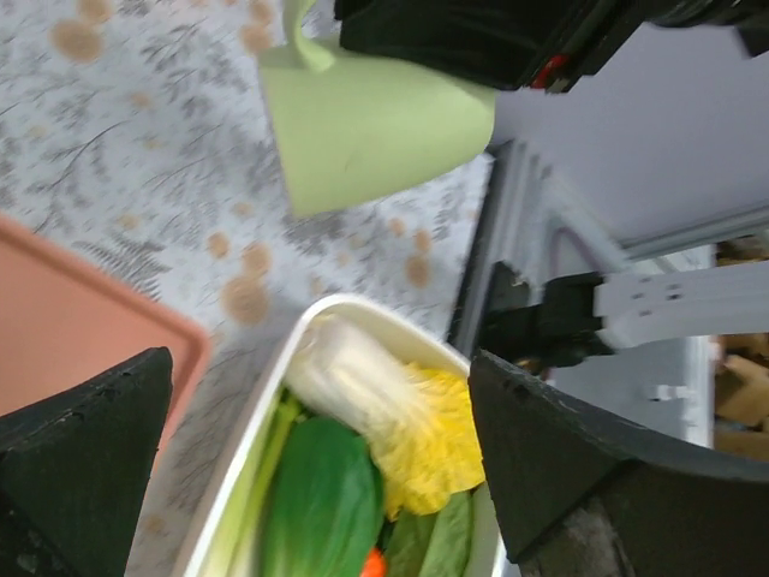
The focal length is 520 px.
Relative to the end effector, the tray at <42, 323> falls on the left.
The straight-line distance between the gripper tips and the pale green handled mug is 120 mm.
